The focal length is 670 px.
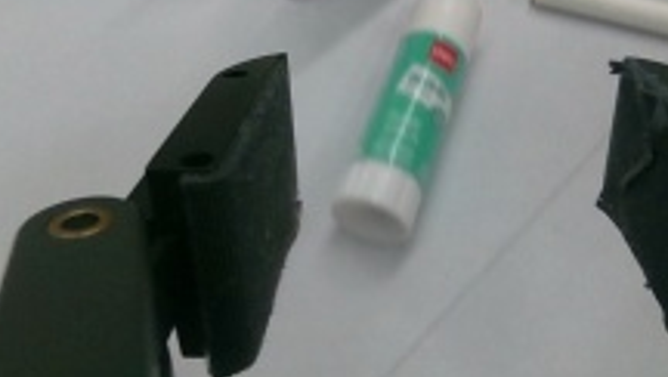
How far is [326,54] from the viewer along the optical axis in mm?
254

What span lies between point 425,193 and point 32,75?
0.469ft

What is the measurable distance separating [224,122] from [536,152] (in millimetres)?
163

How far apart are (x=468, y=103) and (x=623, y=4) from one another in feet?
0.265

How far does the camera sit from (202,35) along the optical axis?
0.257 m

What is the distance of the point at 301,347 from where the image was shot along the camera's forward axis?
0.641ft

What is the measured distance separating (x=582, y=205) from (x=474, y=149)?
42 millimetres

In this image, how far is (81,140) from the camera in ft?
0.760

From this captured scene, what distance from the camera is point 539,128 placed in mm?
237

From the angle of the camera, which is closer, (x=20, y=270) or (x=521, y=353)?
(x=20, y=270)

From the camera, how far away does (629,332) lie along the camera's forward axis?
0.647 feet

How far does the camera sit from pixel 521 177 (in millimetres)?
226

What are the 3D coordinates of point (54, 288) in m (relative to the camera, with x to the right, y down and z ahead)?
(-0.027, 0.010, 0.070)

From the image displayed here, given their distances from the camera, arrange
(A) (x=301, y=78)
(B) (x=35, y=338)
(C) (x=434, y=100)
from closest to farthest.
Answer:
(B) (x=35, y=338), (C) (x=434, y=100), (A) (x=301, y=78)

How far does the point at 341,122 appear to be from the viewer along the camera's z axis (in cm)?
23.7

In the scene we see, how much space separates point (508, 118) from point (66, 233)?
0.188m

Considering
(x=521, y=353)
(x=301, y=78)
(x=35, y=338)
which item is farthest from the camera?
(x=301, y=78)

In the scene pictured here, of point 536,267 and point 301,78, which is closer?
point 536,267

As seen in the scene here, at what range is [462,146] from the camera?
0.232 metres

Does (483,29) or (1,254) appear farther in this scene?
(483,29)

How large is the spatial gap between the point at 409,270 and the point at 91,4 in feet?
0.525

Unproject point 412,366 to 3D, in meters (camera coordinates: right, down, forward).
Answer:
(0.023, 0.051, 0.192)

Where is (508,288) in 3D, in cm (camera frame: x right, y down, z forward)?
(5.5, 3.1, 20.4)
